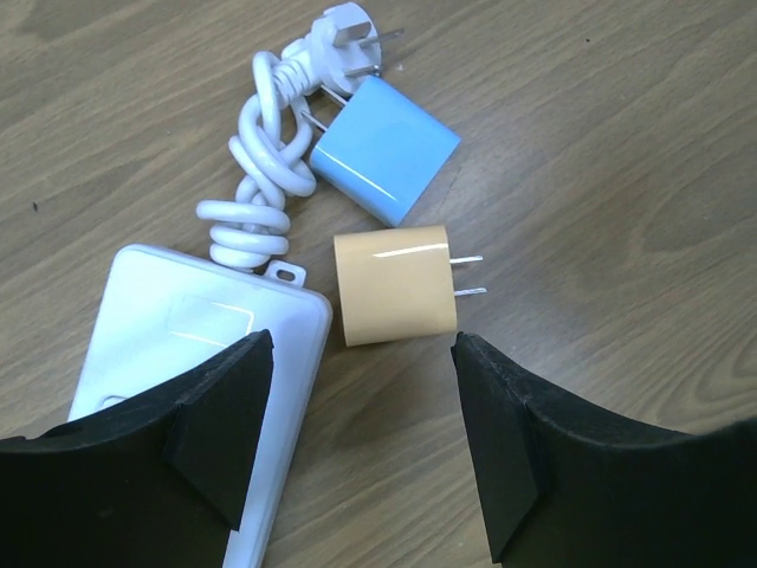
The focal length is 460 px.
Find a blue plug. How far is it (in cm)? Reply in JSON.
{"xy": [382, 150], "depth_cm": 16.8}
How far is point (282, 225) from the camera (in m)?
0.17
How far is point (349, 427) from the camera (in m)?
0.19
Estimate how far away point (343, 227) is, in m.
0.19
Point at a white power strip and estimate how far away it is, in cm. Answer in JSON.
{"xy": [174, 308], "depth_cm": 16.1}
